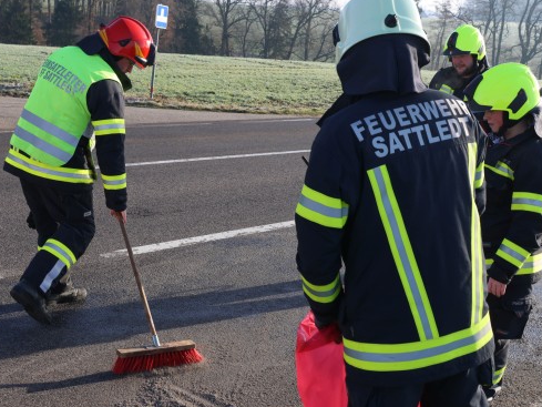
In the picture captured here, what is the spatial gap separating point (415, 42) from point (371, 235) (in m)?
0.66

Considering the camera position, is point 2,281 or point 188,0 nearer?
point 2,281

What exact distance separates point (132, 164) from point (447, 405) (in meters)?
8.22

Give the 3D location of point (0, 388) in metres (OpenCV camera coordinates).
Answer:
(-1.49, 1.02, 4.02)

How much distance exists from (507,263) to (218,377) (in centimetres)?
177

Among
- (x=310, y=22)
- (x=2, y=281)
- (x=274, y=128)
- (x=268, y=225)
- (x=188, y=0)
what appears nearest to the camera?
(x=2, y=281)

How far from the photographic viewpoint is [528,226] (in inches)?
142

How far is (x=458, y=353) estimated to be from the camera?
2475mm

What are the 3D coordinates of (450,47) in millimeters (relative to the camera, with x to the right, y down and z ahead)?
(1562, -1360, 6464)

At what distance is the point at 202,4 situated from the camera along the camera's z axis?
7538 centimetres

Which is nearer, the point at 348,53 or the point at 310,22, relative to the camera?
the point at 348,53

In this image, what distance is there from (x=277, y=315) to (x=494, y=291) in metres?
2.00

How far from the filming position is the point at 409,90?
241 cm

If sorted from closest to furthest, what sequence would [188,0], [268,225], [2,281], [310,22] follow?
1. [2,281]
2. [268,225]
3. [188,0]
4. [310,22]

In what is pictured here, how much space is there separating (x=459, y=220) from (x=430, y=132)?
0.31 m

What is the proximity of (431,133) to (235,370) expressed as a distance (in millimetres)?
2487

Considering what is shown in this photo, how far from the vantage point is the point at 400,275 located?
2377 mm

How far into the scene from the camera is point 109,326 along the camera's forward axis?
496cm

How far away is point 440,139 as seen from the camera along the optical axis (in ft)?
7.94

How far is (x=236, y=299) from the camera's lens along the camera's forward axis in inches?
222

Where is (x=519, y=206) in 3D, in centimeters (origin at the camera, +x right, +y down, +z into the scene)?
(122, 2, 364)

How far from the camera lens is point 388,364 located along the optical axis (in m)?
2.41

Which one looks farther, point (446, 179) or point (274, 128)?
point (274, 128)
